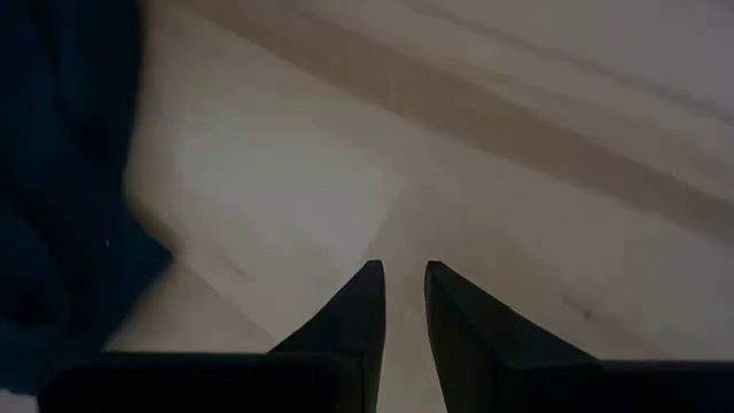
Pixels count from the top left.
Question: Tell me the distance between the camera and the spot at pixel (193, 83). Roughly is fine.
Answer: roughly 20 centimeters

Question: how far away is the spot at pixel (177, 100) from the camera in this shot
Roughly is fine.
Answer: roughly 20 centimeters

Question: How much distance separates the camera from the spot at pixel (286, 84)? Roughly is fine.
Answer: roughly 18 centimeters

